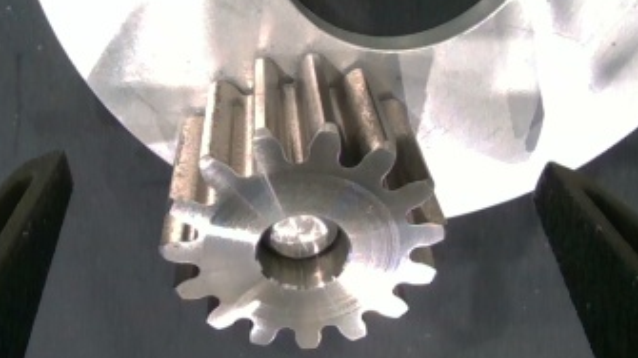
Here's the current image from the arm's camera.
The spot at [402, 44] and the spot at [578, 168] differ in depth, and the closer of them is the spot at [402, 44].
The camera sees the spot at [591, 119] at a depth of 0.139 m.
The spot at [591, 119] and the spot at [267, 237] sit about 0.075 m from each other.
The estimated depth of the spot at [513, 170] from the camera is 0.144 m.
